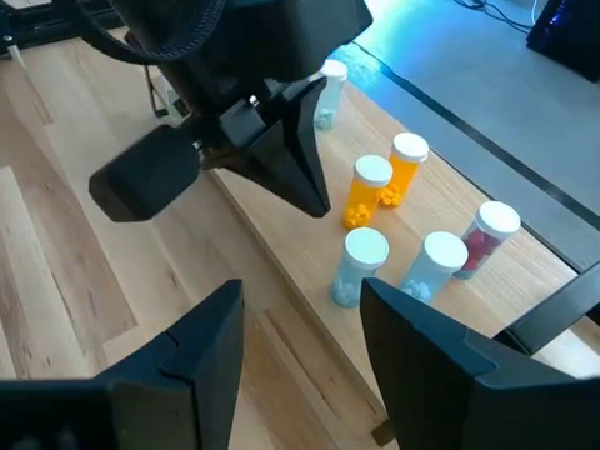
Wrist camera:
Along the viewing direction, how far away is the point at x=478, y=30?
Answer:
approx. 255.7 cm
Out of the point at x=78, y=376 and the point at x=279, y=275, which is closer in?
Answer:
the point at x=78, y=376
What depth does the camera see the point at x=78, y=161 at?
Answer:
approx. 40.4 cm
